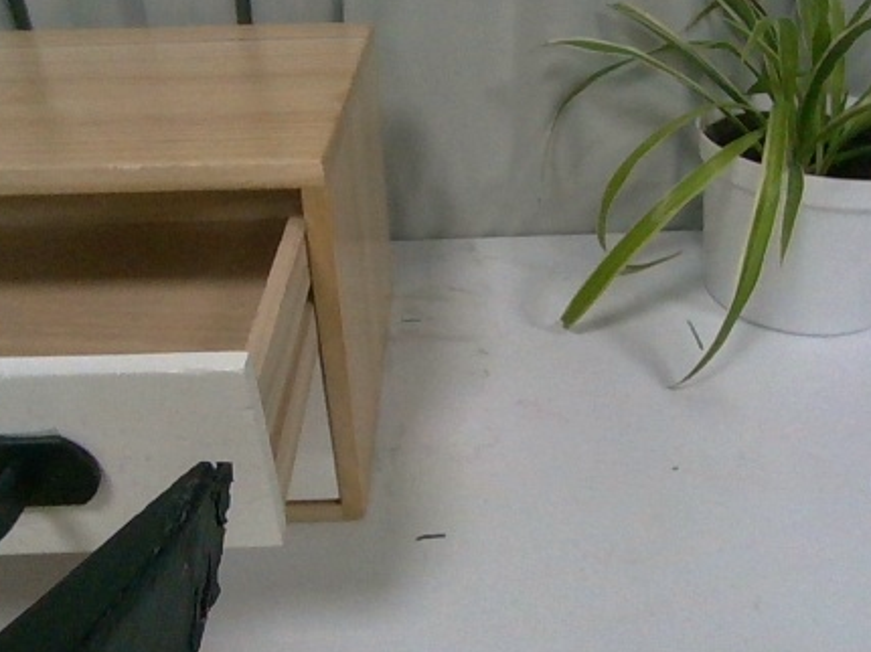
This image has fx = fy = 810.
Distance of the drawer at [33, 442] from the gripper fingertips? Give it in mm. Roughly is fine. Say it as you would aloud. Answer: one hundred ninety-five millimetres
